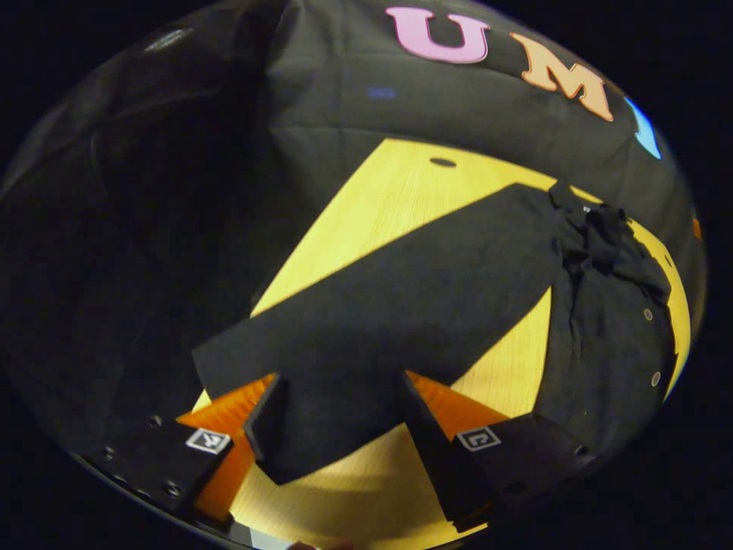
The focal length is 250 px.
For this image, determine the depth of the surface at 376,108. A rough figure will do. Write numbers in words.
Fifty-five centimetres

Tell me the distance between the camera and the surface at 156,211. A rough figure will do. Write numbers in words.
Twenty-eight centimetres

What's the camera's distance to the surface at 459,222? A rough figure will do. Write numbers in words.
Twenty-five centimetres

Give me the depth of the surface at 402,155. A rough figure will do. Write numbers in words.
Forty-two centimetres

